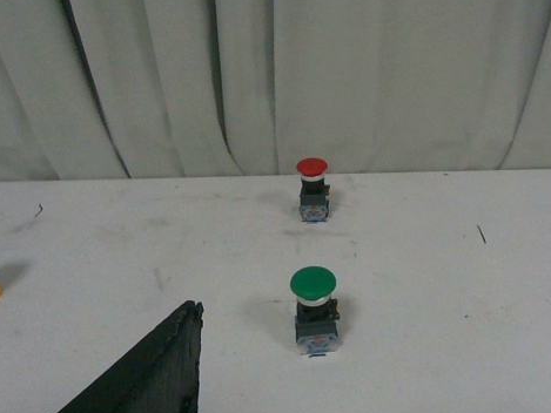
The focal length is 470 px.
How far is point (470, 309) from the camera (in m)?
0.459
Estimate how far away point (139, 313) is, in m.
0.465
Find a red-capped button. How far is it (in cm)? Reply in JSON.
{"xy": [313, 166], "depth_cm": 56.9}
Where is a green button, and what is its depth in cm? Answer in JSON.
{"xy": [313, 283], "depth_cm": 38.4}
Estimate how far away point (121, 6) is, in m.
0.556
